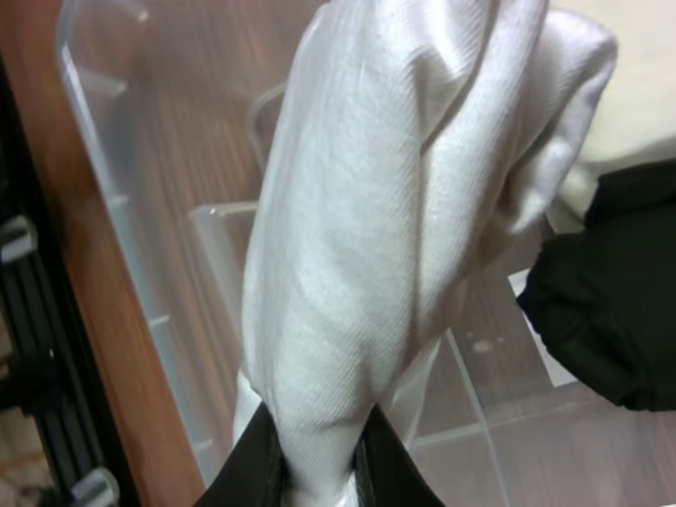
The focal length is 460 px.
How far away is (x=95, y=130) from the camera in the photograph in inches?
7.33

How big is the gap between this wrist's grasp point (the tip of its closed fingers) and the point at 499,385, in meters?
0.202

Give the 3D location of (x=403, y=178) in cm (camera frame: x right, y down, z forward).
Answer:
(1.1, -1.2, 7.5)

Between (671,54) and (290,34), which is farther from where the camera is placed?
(290,34)

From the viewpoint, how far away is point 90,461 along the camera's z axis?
1.125 ft

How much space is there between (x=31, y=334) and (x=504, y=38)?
404 millimetres

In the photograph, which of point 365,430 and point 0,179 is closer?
point 365,430

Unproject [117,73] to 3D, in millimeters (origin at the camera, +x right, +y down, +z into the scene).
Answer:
(-104, -85, 211)

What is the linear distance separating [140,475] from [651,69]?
404mm

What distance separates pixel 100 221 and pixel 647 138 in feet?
1.140

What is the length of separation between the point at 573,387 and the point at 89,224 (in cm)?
35.2

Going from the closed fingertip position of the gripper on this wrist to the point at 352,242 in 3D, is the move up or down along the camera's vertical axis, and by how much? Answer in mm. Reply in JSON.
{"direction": "up", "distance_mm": 36}

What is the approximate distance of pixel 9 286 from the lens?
1.176 ft

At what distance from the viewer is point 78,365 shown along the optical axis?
0.346 meters

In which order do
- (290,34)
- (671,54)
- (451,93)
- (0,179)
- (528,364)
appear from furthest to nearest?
1. (0,179)
2. (290,34)
3. (528,364)
4. (671,54)
5. (451,93)

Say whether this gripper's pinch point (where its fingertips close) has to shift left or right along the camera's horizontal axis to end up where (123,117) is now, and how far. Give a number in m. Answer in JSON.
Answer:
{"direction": "left", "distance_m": 0.100}

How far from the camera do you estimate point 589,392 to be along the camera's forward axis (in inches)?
10.02

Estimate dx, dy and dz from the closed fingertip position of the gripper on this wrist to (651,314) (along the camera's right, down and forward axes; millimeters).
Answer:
(125, -11, 85)

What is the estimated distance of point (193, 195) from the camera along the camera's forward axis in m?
0.319

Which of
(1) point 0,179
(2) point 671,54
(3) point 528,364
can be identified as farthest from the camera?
(1) point 0,179

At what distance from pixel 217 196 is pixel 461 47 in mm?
265

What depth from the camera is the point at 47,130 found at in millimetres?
357

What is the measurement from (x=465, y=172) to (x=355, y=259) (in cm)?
2.3

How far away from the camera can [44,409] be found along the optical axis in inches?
13.88

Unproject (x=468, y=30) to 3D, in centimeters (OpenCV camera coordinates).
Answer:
(1.9, -3.3, 6.8)

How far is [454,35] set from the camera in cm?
6.8

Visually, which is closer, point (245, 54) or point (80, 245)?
point (245, 54)
